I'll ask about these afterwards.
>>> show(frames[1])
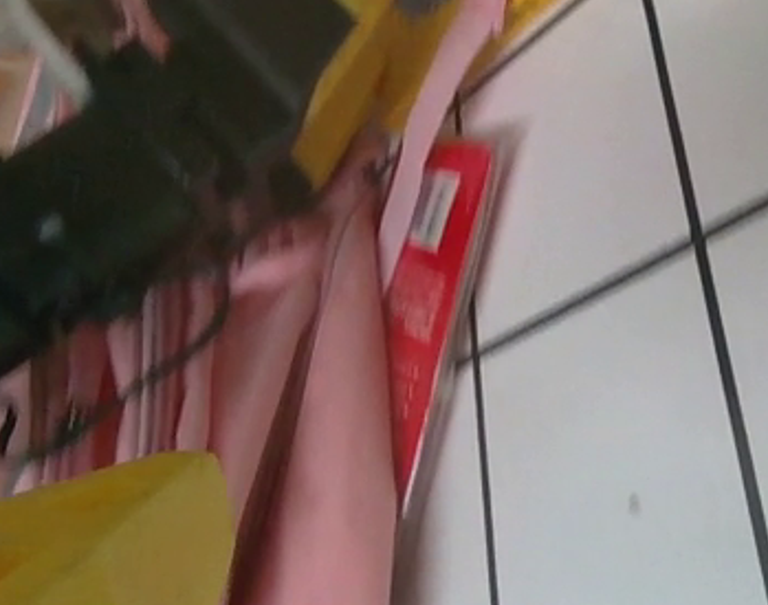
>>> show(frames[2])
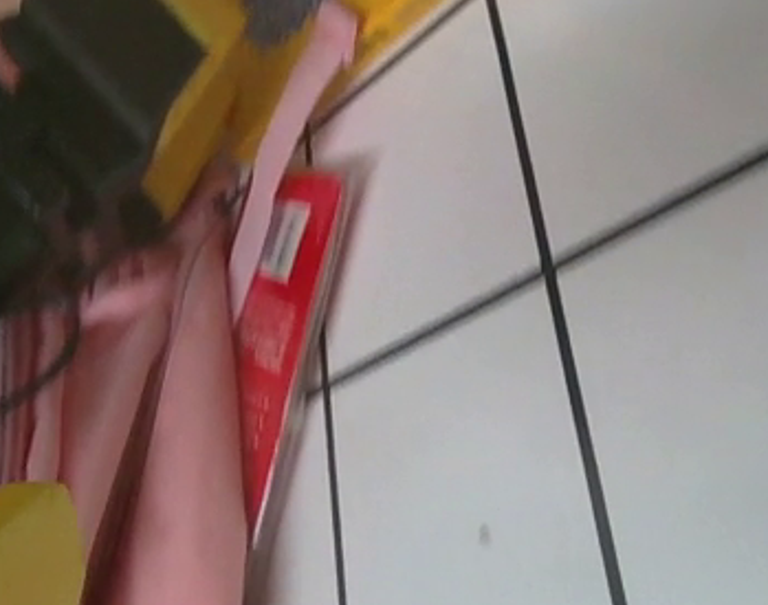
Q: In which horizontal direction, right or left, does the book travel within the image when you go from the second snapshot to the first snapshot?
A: right
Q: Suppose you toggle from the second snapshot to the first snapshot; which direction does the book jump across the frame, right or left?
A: right
